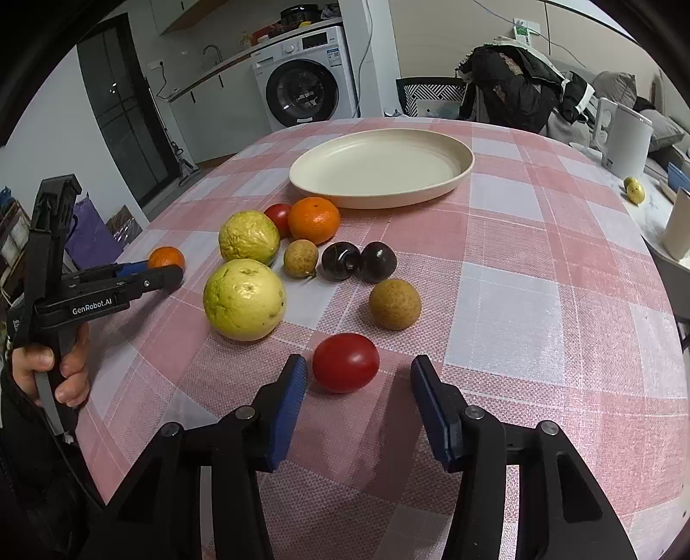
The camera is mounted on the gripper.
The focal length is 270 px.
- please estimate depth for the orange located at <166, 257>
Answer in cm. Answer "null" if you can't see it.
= 20.1
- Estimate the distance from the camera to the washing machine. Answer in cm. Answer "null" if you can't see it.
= 144.1
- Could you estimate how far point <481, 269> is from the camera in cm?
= 16.8
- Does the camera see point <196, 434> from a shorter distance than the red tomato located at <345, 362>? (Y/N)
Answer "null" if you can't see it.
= Y
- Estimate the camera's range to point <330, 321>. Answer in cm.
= 16.2
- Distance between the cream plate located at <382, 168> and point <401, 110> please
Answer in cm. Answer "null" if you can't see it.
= 216.0
